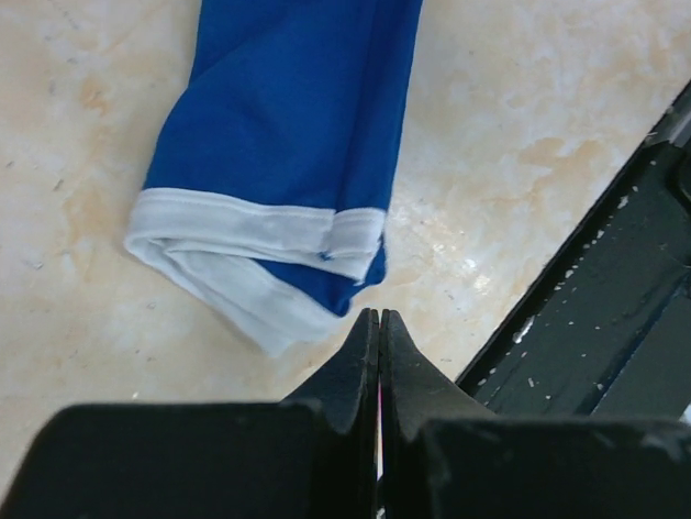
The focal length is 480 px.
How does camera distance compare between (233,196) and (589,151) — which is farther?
(589,151)

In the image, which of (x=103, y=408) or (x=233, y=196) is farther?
(x=233, y=196)

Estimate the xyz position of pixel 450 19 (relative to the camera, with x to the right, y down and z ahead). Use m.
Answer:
(0.053, -0.121, 0.235)

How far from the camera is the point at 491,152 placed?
9.50 inches

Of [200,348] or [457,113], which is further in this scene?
[457,113]

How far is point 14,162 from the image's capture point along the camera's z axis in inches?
7.72

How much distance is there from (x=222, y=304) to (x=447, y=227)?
0.373 ft

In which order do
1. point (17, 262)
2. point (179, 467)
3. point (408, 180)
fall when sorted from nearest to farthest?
point (179, 467) → point (17, 262) → point (408, 180)

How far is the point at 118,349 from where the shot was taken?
8.08 inches

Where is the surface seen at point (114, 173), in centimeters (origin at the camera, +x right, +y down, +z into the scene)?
(-9.5, -3.6, 20.4)

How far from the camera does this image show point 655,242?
0.261 m

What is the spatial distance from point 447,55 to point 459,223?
85 millimetres

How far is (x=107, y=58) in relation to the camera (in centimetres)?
20.2

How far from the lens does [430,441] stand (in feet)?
0.106

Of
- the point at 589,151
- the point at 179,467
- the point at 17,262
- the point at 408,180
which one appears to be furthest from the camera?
the point at 589,151

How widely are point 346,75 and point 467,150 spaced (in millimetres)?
70

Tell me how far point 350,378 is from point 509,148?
0.635 feet

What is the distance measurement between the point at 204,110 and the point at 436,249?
0.124m

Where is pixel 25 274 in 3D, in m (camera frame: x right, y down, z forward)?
(-0.127, 0.006, 0.198)

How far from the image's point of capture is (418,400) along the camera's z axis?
3.09 inches

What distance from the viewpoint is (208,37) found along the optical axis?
20.7 centimetres

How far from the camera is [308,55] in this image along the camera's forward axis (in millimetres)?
217

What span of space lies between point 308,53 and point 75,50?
0.311 feet
